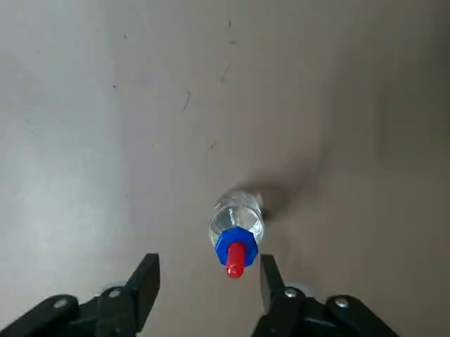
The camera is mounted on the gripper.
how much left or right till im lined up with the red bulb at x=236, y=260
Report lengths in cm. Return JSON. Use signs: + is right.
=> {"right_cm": 1.7}
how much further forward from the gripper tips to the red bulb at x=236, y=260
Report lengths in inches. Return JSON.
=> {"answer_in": 2.1}
